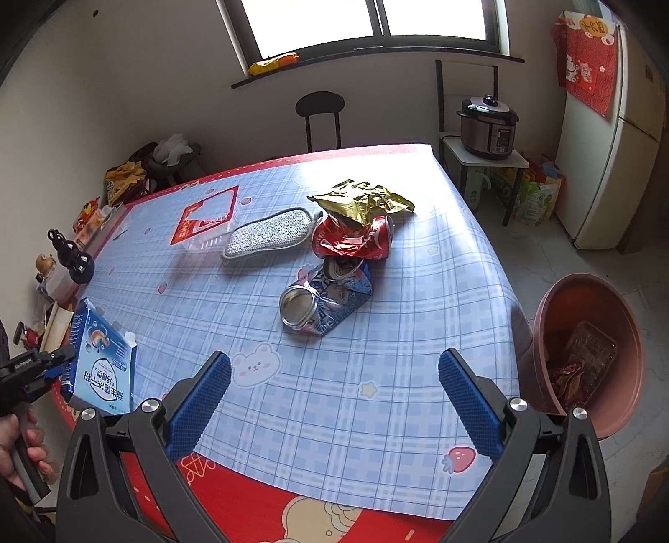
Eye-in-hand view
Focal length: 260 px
- So is the crushed cans @ (330, 292) further from the camera than 20 cm, would you say? Answer yes or no.
= Yes.
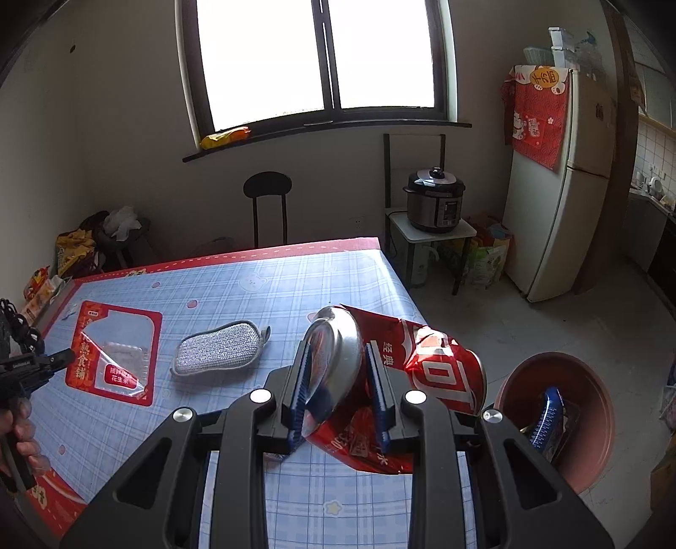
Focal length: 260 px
- So is the crushed red can @ (423, 372) further from the camera than 9.3 cm, would you say? Answer yes or no.
= Yes.
